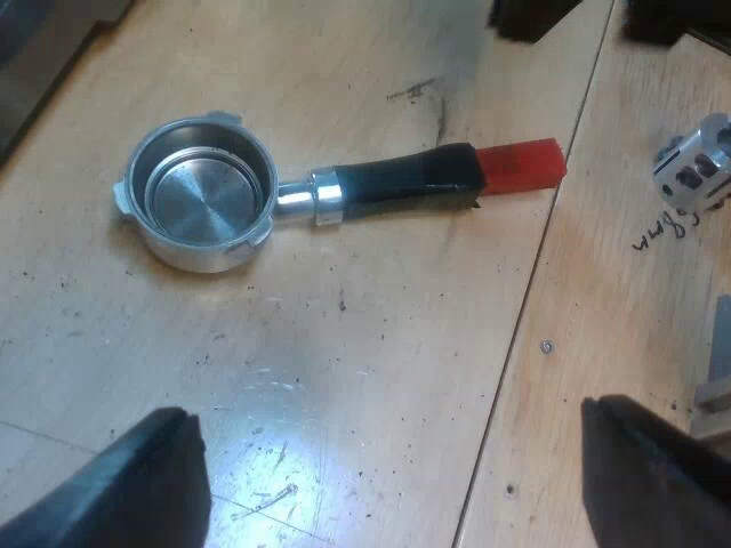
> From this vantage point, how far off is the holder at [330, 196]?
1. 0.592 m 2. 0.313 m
2. 0.313 m
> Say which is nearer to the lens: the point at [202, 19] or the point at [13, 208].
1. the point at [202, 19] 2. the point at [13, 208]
2. the point at [13, 208]
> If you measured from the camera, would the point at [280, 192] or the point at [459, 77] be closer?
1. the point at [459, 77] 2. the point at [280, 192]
2. the point at [280, 192]
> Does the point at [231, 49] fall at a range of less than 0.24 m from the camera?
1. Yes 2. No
2. No
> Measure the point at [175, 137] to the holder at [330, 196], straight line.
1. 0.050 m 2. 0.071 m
2. 0.071 m
